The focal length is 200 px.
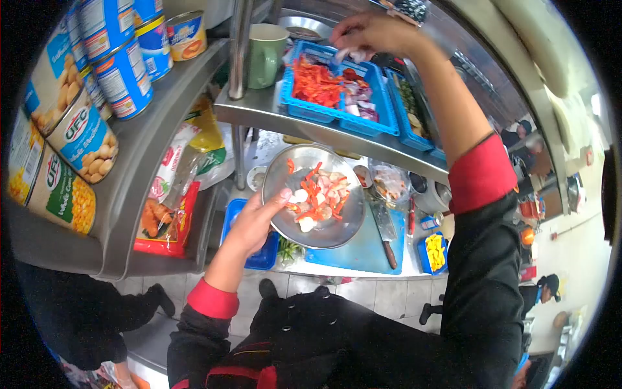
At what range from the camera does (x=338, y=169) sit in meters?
0.411

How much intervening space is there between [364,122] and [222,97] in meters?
0.270

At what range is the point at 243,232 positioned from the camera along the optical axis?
0.283 meters

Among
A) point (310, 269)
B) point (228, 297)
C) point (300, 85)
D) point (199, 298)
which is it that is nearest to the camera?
point (199, 298)

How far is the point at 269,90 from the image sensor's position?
1.144 ft

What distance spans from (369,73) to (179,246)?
0.666 metres

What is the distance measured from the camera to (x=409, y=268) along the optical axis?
0.823 m

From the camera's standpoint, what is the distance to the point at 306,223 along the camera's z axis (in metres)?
0.340

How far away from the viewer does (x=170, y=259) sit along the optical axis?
37.0 cm

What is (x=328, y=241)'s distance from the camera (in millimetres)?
350

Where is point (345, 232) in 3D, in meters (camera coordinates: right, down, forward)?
(0.059, 0.070, 0.367)

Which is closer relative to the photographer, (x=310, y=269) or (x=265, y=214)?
(x=265, y=214)

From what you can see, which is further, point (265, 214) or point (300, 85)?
point (300, 85)

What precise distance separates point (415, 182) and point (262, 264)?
76.7 centimetres

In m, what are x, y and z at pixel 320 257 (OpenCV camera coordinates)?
(0.025, 0.229, 0.712)

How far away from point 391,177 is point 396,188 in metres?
0.053

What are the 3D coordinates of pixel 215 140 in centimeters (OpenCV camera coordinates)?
(-28.7, -16.0, 51.9)

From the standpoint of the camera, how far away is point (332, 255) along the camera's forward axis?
0.727m

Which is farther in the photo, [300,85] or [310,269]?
[310,269]

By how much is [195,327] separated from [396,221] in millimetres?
868

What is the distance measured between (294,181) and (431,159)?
355mm

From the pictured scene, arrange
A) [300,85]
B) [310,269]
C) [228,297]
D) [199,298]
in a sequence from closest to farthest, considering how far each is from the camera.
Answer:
[199,298] → [228,297] → [300,85] → [310,269]

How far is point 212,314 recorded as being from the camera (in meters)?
0.263
